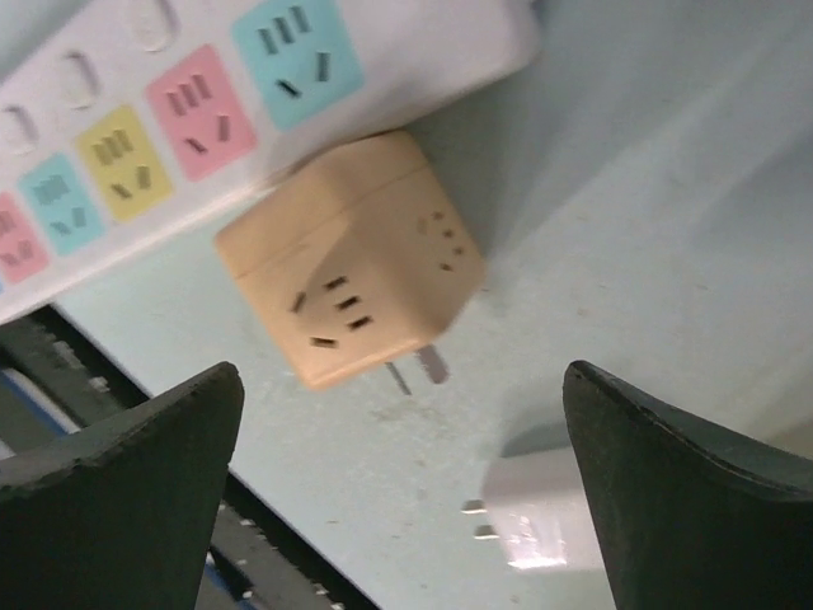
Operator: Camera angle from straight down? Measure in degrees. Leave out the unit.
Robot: 31
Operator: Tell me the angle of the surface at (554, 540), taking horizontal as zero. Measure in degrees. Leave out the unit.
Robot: 1
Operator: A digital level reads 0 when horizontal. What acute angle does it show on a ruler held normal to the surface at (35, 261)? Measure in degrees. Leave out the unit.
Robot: 88
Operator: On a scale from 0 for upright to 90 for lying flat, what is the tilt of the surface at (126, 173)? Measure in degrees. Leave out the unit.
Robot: 90
